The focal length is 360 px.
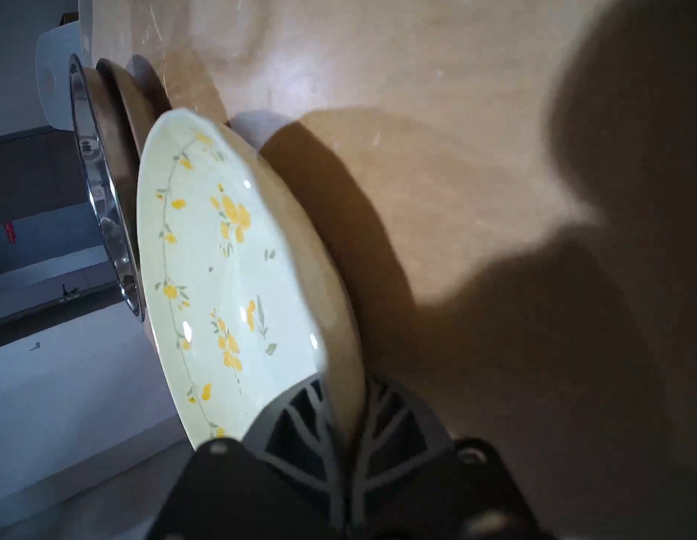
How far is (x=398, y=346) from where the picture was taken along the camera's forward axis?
4.49 inches

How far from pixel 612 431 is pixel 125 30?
371 mm

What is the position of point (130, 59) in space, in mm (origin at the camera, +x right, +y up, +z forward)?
(-170, 164, 256)

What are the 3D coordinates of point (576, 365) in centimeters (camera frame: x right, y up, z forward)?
(4.8, -2.0, 7.1)

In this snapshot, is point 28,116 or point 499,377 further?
point 28,116

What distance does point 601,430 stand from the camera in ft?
0.230

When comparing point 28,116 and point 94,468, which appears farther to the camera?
point 28,116

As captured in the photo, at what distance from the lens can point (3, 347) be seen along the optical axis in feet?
8.194

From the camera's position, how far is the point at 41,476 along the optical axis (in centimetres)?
132.5

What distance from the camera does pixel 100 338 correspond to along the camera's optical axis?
263.6cm

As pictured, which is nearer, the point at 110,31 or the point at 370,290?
the point at 370,290

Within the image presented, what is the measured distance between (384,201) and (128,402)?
7.088 feet

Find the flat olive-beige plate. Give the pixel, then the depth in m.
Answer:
[127, 102], 0.189 m

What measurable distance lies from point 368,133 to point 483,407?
0.265 feet

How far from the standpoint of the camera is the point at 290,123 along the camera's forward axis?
0.123 metres

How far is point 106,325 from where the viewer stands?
9.155 feet

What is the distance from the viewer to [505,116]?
69 millimetres

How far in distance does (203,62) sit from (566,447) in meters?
0.202
